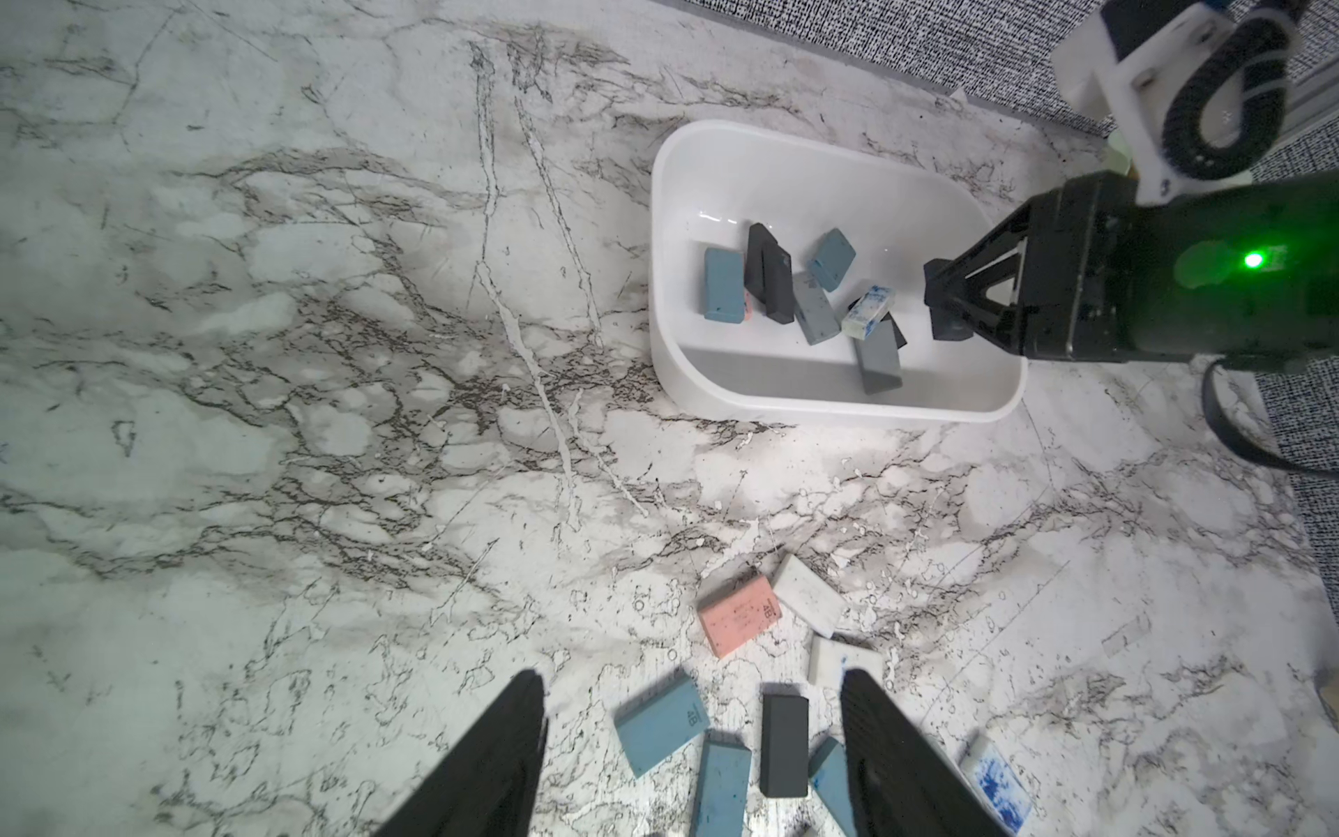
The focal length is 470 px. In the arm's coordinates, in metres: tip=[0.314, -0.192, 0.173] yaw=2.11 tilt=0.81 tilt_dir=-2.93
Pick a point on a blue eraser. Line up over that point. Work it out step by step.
Blue eraser: pixel (662, 725)
Where the gripper would land: (586, 619)
Gap right in the image ~ 0.039 m
Gap up in the image ~ -0.046 m
Image right, in the arm's axes = (cos(yaw), sin(yaw)) = (cos(2.11), sin(2.11)) = (-0.513, 0.858)
Image up, in the arm's axes = (-sin(yaw), cos(yaw)) = (-0.858, -0.513)
Move = gap right * image right + gap up * image up = 0.039 * (-0.513, 0.858) + (-0.046) * (-0.858, -0.513) = (0.019, 0.057) m
New position = tip + move = (0.314, -0.192) + (0.019, 0.057) = (0.333, -0.135) m
Distance to move = sqrt(0.019**2 + 0.057**2) = 0.060 m
Lined up before moving (within 0.02 m)? 0.060 >= 0.02, so no
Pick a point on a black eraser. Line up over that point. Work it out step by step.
Black eraser: pixel (783, 780)
Where the gripper would land: (586, 619)
Gap right in the image ~ 0.104 m
Gap up in the image ~ -0.076 m
Image right, in the arm's axes = (cos(yaw), sin(yaw)) = (cos(2.11), sin(2.11)) = (-0.513, 0.858)
Image up, in the arm's axes = (-sin(yaw), cos(yaw)) = (-0.858, -0.513)
Move = gap right * image right + gap up * image up = 0.104 * (-0.513, 0.858) + (-0.076) * (-0.858, -0.513) = (0.012, 0.128) m
New position = tip + move = (0.314, -0.192) + (0.012, 0.128) = (0.326, -0.064) m
Distance to move = sqrt(0.012**2 + 0.128**2) = 0.129 m
Lined up before moving (within 0.02 m)? 0.129 >= 0.02, so no
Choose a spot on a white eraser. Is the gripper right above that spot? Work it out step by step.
White eraser: pixel (802, 591)
Where the gripper would land: (586, 619)
Gap right in the image ~ 0.121 m
Gap up in the image ~ 0.011 m
Image right, in the arm's axes = (cos(yaw), sin(yaw)) = (cos(2.11), sin(2.11)) = (-0.513, 0.858)
Image up, in the arm's axes = (-sin(yaw), cos(yaw)) = (-0.858, -0.513)
Move = gap right * image right + gap up * image up = 0.121 * (-0.513, 0.858) + 0.011 * (-0.858, -0.513) = (-0.072, 0.098) m
New position = tip + move = (0.314, -0.192) + (-0.072, 0.098) = (0.242, -0.094) m
Distance to move = sqrt((-0.072)**2 + 0.098**2) = 0.122 m
Lined up (within 0.02 m)? 0.122 >= 0.02, so no
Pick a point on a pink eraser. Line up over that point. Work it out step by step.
Pink eraser: pixel (746, 612)
Where the gripper would land: (586, 619)
Gap right in the image ~ 0.085 m
Gap up in the image ~ 0.002 m
Image right, in the arm's axes = (cos(yaw), sin(yaw)) = (cos(2.11), sin(2.11)) = (-0.513, 0.858)
Image up, in the arm's axes = (-sin(yaw), cos(yaw)) = (-0.858, -0.513)
Move = gap right * image right + gap up * image up = 0.085 * (-0.513, 0.858) + 0.002 * (-0.858, -0.513) = (-0.045, 0.072) m
New position = tip + move = (0.314, -0.192) + (-0.045, 0.072) = (0.269, -0.120) m
Distance to move = sqrt((-0.045)**2 + 0.072**2) = 0.085 m
Lined up before moving (within 0.02 m)? 0.085 >= 0.02, so no
